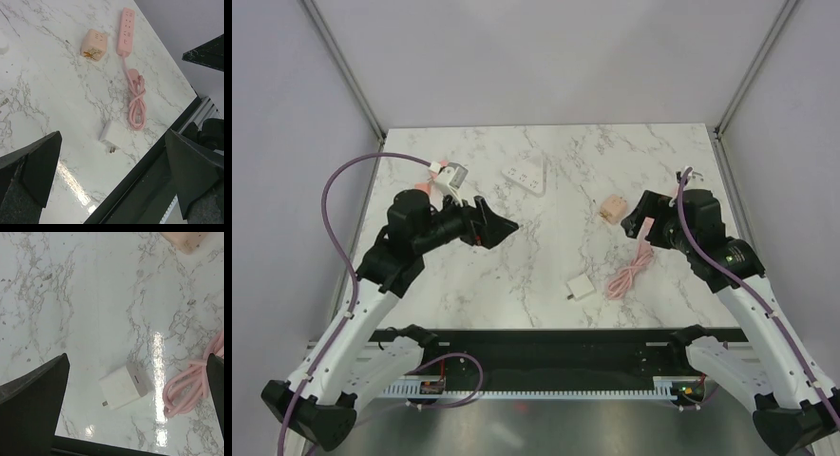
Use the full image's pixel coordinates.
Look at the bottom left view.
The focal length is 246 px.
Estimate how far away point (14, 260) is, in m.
0.508
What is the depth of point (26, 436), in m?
0.094
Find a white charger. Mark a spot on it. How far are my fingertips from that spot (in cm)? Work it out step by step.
Where the fingertips would meet: at (136, 360), depth: about 14.9 cm
White charger: at (123, 387), depth: about 36.4 cm
Ahead = object depth - fingertip depth = 36.4 - 14.9 = 21.5 cm
Right of the fingertips: about -2.2 cm
Down from the fingertips: about 7.0 cm
Straight-line distance = sqrt(ahead^2 + right^2 + down^2) = sqrt(21.5^2 + (-2.2)^2 + 7.0^2) = 22.7 cm
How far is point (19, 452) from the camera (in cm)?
8.9
